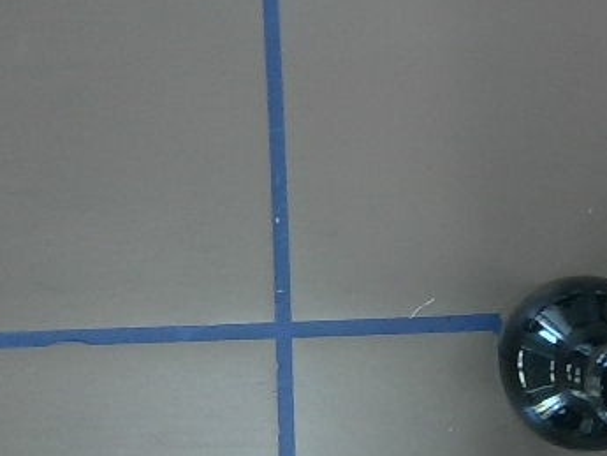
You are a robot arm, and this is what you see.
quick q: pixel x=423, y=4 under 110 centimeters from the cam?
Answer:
Yep
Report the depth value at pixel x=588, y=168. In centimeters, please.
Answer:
47.2 centimeters
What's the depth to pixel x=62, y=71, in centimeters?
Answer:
53.9 centimeters
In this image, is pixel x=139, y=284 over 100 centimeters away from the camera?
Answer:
Nope
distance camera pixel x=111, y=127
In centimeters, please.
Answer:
52.9 centimeters
